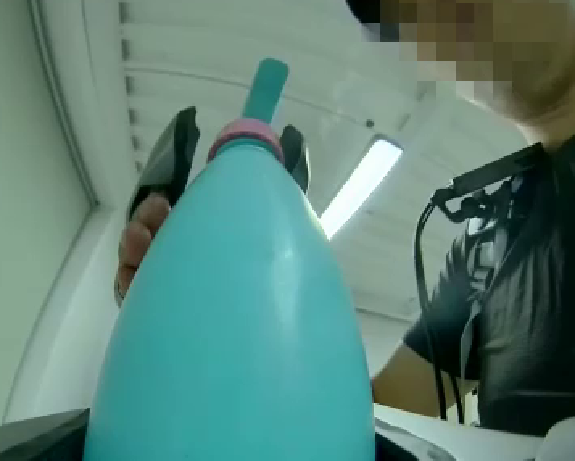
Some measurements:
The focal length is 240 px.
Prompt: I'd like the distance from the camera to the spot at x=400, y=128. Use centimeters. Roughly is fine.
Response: 172 cm.

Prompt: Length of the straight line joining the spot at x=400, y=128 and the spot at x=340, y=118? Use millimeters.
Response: I'd say 418 mm.

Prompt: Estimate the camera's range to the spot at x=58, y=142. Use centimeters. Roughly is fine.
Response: I'd say 114 cm.

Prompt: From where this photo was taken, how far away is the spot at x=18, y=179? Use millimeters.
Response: About 833 mm.

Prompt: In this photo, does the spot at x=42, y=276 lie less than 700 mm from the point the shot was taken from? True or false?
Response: False

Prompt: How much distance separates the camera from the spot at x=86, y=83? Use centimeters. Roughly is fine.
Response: Around 107 cm.

